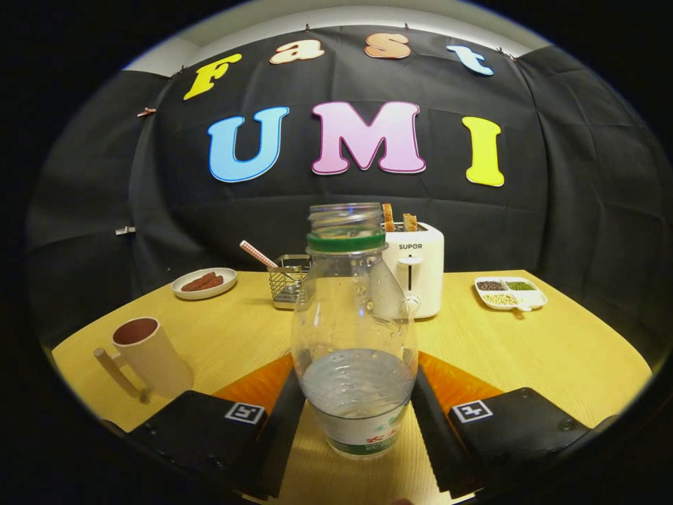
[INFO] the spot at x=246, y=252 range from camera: 30.0 in.
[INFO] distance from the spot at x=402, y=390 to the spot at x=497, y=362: 9.0 in.
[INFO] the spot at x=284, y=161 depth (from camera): 25.9 in.
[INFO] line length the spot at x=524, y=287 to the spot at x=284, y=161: 30.0 in.
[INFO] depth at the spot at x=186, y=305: 17.6 in.
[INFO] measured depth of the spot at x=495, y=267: 25.1 in.
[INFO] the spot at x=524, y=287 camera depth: 14.8 in.
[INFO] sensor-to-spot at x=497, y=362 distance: 8.2 in.
